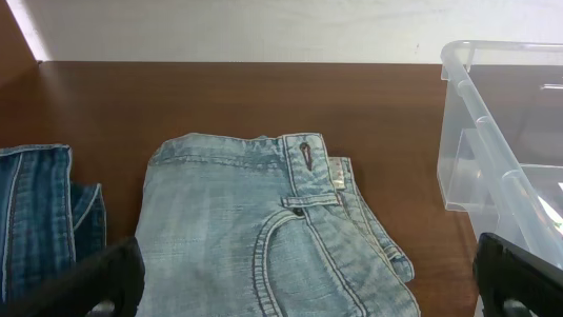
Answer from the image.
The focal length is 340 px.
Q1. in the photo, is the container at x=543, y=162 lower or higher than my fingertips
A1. Higher

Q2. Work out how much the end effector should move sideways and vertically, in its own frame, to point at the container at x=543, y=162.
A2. Right 0.250 m, down 0.117 m

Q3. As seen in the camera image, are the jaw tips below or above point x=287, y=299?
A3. Above

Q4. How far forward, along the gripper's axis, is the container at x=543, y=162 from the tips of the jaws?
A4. 0.243 m

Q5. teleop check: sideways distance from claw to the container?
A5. Right 0.250 m

